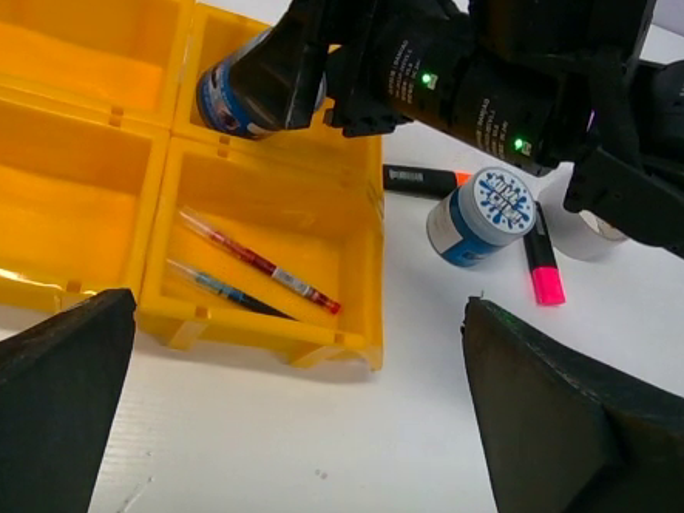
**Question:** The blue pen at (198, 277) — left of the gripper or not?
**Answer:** Yes.

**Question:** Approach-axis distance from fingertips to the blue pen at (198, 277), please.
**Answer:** 17.5 cm forward.

